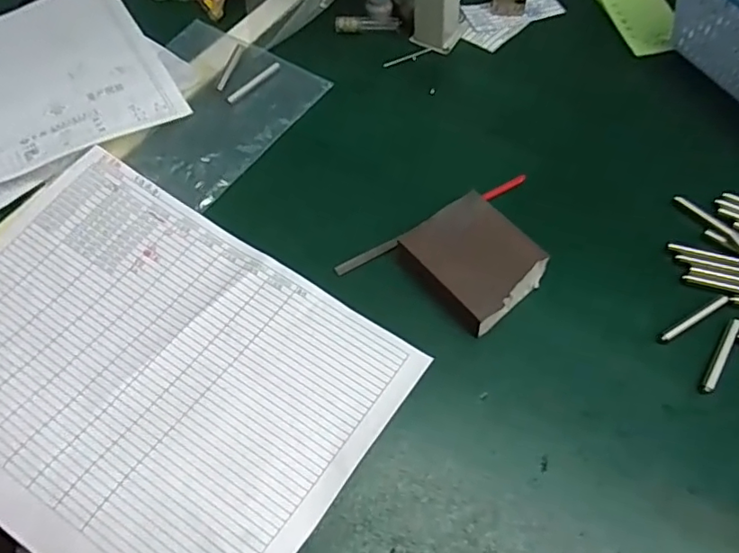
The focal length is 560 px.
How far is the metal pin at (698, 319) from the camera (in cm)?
37.2
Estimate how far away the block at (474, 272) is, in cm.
38.1
